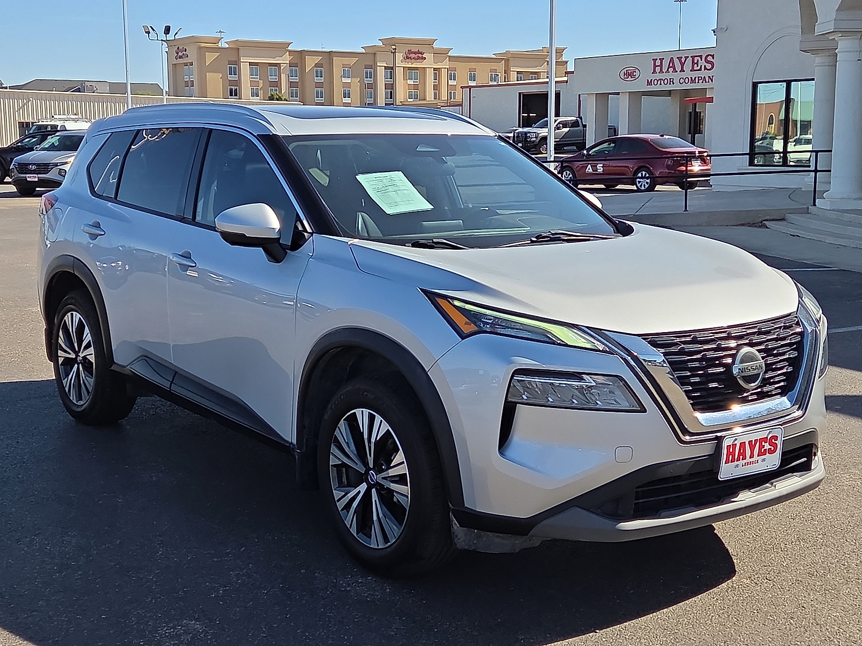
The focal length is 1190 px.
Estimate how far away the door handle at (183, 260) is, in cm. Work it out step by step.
Edge pixels: (171, 259), (193, 259)
Physical size ~ 9.6 cm
Apparent size = 193 - 171 = 22 px
Depth = focal length * physical size / apparent size = 1190 * 9.6 / 22 = 519.3 cm
